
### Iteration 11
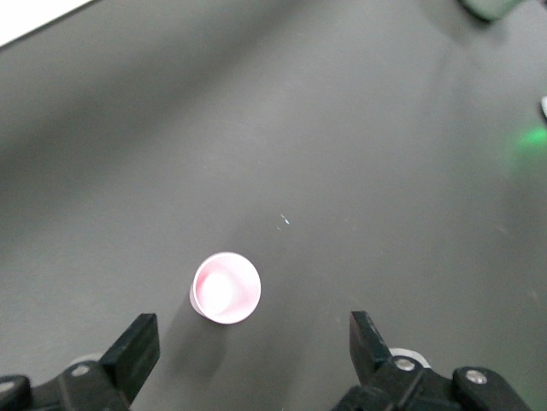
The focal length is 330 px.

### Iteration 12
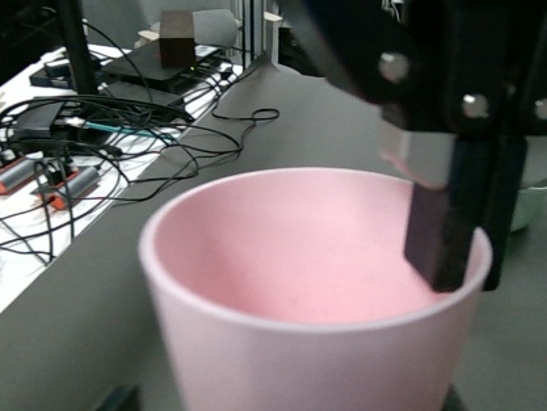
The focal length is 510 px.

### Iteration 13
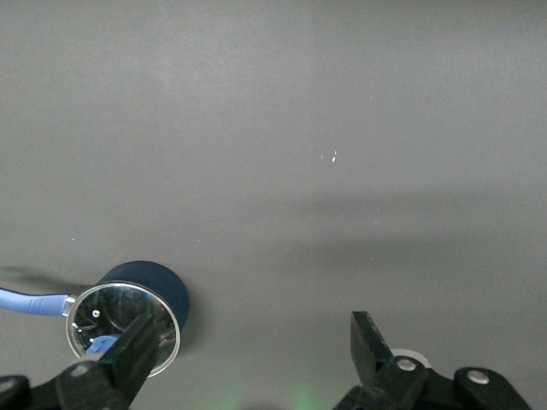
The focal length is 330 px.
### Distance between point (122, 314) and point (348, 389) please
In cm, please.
approximately 43.9 centimeters

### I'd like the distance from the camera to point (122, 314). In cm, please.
approximately 51.7 centimeters

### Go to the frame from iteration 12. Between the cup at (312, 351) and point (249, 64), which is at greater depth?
point (249, 64)

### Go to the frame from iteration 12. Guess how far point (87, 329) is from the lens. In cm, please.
approximately 63.1 centimeters

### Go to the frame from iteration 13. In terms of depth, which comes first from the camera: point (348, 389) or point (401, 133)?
point (401, 133)

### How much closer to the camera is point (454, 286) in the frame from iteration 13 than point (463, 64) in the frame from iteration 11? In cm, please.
33.8 centimeters

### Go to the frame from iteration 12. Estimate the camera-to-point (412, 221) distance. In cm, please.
approximately 13.6 centimeters

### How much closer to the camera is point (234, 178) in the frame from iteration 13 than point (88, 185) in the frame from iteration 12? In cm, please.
35.9 centimeters

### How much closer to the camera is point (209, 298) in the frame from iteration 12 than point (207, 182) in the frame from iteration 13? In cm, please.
36.7 centimeters

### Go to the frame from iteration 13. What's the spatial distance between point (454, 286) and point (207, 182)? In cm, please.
approximately 45.7 centimeters

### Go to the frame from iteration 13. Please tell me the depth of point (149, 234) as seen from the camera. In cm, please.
approximately 54.6 centimeters

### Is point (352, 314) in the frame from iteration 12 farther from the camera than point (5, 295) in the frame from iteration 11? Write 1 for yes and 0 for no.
0

